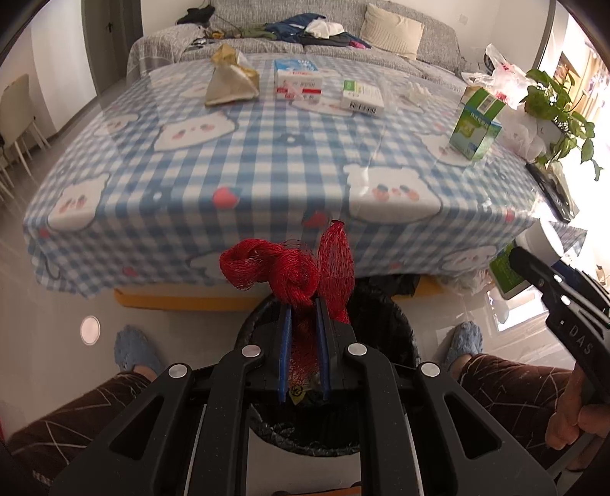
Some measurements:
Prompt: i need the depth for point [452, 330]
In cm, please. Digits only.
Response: 60.4

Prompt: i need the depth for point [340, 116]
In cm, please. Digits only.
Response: 28.1

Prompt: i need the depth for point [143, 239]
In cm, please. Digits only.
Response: 20.1

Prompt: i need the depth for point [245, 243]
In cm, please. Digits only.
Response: 10.5

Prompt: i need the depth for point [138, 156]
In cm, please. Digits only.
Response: 20.7

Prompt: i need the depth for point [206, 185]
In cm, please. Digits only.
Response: 18.7

